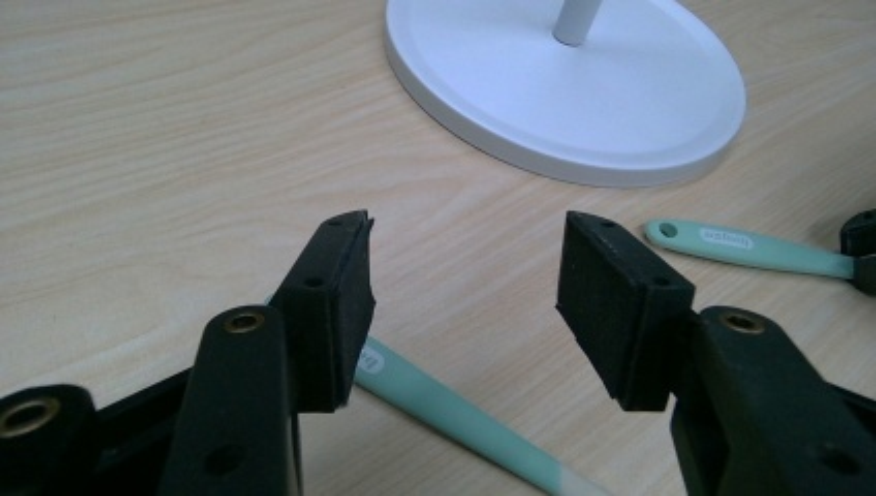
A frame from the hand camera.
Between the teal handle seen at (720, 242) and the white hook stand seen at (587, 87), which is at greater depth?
The white hook stand.
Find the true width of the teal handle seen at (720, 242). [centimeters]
1.6 centimeters.
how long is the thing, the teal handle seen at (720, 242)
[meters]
0.095 meters.
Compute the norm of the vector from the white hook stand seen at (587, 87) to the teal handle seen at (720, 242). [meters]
0.102 meters.
